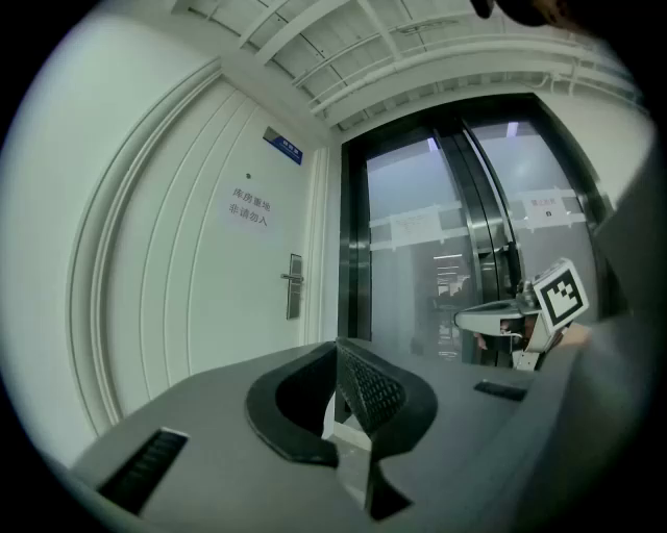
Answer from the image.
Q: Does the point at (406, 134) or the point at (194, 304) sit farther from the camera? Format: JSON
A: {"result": "point at (406, 134)"}
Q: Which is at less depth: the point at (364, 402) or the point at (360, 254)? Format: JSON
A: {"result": "point at (364, 402)"}
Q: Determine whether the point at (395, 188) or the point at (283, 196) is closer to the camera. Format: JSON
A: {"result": "point at (283, 196)"}
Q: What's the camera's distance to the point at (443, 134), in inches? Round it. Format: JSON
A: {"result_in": 37}
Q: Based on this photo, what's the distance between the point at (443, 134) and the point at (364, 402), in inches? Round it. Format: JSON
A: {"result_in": 68}
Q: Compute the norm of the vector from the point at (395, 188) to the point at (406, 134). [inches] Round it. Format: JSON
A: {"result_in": 26}
